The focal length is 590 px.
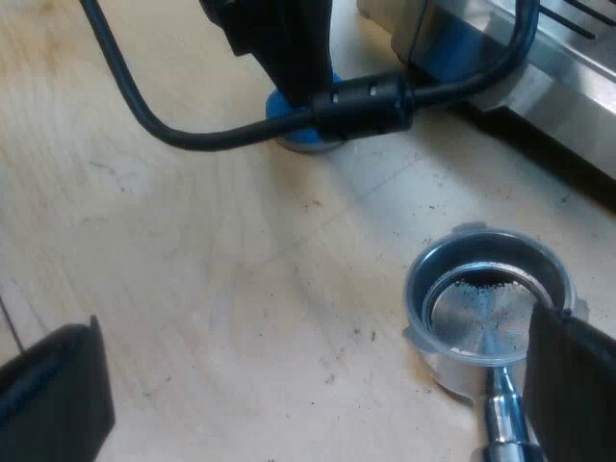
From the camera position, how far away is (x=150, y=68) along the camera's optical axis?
0.362 m

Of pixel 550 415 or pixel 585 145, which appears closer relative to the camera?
pixel 550 415

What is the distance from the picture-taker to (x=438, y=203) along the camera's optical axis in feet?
0.940

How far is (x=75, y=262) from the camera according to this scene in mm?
280

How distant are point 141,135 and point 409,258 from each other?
0.166 metres

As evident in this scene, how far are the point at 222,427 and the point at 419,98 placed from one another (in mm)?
143

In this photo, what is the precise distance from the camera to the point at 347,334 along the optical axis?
248mm

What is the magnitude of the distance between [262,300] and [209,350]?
31 millimetres

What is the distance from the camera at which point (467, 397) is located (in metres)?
0.228

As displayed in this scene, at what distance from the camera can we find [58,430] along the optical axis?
0.284 feet

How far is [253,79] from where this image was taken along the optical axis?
1.148 feet

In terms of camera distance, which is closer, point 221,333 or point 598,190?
point 221,333

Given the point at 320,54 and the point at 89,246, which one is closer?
the point at 320,54

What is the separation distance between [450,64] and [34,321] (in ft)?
0.768

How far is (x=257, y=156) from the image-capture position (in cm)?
31.3

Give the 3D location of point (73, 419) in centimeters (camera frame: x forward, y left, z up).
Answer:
(9.1, 3.7, -2.7)

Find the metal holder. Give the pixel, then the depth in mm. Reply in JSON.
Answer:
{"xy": [486, 313], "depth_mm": 248}

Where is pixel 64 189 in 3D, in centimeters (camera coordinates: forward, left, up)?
(30.8, 13.1, 2.7)
